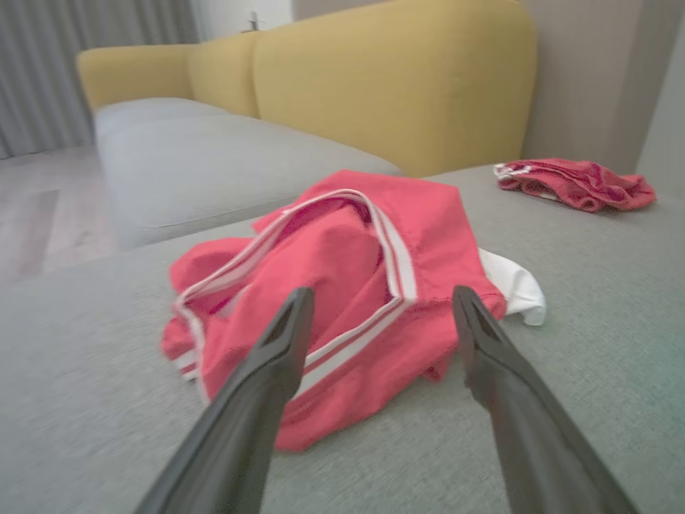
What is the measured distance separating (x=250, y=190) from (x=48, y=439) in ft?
1.627

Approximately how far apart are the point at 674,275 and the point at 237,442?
398 mm

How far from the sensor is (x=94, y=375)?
0.219 metres

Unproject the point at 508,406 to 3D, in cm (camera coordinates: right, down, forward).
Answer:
(3.2, 2.9, 6.3)

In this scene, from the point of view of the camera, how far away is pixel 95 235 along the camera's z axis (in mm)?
1412

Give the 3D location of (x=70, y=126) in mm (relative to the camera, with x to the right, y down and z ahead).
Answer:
(-2205, -1059, 3029)

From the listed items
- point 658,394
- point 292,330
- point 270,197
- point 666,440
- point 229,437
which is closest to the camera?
point 229,437

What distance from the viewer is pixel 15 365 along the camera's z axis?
234 millimetres

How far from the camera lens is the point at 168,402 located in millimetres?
197

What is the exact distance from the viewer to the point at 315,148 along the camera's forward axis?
0.852m

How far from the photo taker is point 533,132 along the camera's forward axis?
0.848 meters

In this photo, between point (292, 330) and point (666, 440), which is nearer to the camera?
point (292, 330)

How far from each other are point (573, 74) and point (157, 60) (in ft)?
8.342

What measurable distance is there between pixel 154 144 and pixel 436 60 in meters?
0.728

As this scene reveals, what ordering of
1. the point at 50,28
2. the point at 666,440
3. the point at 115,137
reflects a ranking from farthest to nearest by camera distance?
the point at 50,28
the point at 115,137
the point at 666,440

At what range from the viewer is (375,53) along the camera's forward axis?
0.826 m

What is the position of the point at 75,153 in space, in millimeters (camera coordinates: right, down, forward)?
(-2030, -791, 2841)

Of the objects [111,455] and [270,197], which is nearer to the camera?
[111,455]

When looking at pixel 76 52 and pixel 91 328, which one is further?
pixel 76 52

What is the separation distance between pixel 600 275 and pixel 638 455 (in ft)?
0.550

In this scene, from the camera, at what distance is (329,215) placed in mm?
219

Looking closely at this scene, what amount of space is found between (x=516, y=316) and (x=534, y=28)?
0.791 metres

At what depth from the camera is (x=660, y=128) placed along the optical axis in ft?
2.573
